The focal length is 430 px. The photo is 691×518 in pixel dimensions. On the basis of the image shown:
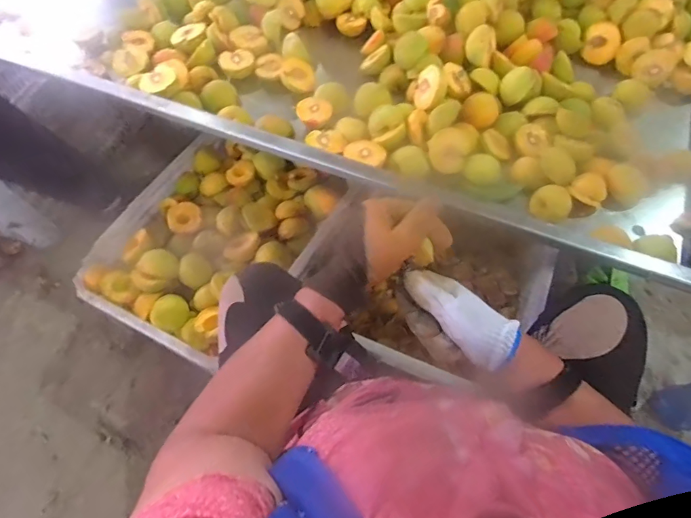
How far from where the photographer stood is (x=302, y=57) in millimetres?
797

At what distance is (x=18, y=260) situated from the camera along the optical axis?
1.110 meters

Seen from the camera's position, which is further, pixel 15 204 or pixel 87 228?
pixel 87 228

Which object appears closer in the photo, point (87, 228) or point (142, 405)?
point (142, 405)

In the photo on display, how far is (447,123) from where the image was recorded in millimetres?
686

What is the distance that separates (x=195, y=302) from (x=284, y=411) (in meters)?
0.455

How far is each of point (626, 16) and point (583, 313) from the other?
65.7 centimetres

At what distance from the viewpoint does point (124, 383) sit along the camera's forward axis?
976 millimetres

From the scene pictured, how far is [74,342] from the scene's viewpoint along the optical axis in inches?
39.88

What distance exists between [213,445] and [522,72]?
68.5cm

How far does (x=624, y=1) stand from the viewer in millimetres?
805

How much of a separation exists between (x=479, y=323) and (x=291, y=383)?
19.3 centimetres

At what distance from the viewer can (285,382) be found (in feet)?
1.312

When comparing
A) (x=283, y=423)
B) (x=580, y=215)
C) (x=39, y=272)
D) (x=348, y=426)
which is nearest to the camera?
(x=348, y=426)

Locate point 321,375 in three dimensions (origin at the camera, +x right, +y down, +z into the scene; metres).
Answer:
(-0.024, 0.119, 0.444)

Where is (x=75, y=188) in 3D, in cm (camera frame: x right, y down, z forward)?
(-67.8, -17.7, 114.4)

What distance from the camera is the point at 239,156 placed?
956 mm

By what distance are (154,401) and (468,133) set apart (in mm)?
830

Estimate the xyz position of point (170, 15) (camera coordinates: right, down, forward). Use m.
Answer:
(-0.349, -0.491, 0.898)

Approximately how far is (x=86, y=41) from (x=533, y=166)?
85.7cm

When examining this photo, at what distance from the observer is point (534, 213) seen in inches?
24.62

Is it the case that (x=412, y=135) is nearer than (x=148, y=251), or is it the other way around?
(x=412, y=135)

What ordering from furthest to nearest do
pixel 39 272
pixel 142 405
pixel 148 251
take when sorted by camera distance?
pixel 39 272
pixel 142 405
pixel 148 251
